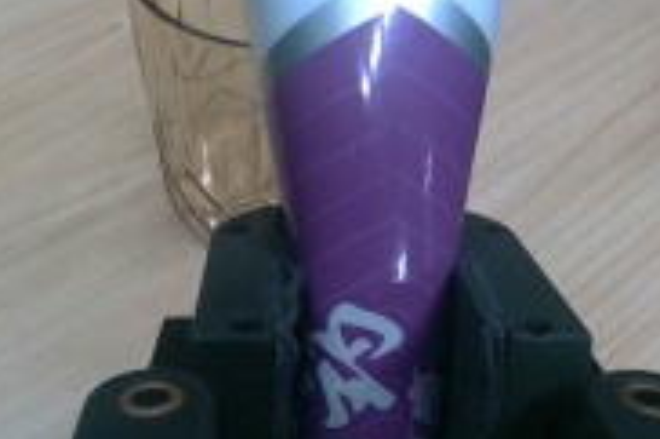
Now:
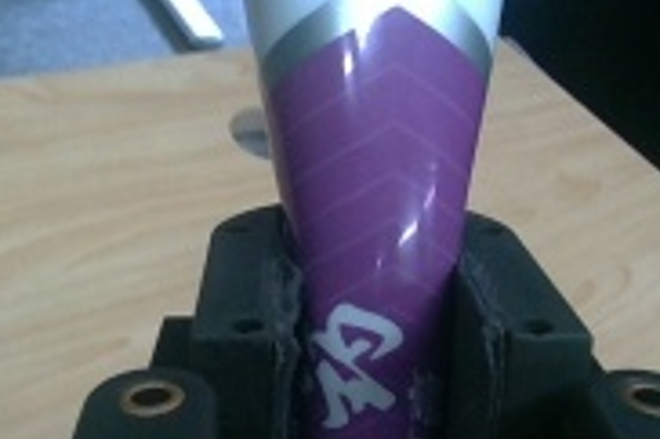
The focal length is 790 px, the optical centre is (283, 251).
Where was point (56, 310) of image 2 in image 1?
[44, 9]
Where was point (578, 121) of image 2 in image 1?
out of view
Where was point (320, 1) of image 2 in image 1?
moved
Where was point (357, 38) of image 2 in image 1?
moved
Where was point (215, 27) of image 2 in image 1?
out of view
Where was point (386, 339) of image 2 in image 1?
moved
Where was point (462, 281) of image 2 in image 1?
on the gripper
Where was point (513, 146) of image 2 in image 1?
out of view
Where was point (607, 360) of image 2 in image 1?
out of view
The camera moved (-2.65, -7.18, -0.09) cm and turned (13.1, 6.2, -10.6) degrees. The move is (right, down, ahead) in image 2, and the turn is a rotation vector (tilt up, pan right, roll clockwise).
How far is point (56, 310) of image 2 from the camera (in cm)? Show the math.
In image 1: (44, 9)
Lens distortion: small
Corrected for the turn = (44, 9) rotated by (-13.1, -6.2, 10.6) degrees = (-6, 144)
Disparity in y = 144 - 310 = -166 px
Pixels from centre = 144 - 251 = -107 px
Depth = (focal length * move down - pixels from centre * move ahead) / disparity = (790 * (-7.18) - (-107) * (-0.09)) / (-166) = (-5672.2 - 9.63) / (-166) = -5681.83 / (-166) = 34.2 cm
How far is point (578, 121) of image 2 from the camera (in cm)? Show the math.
In image 1: out of view, so can't triangulate
Depth ~ 55.5 cm
